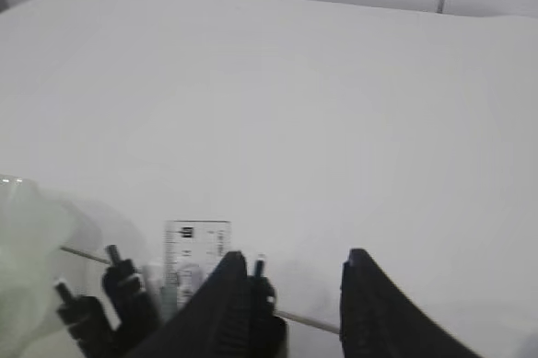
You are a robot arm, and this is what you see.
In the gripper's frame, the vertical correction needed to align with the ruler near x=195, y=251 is 4.9 centimetres down.
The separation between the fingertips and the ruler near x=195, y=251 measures 10.1 centimetres.
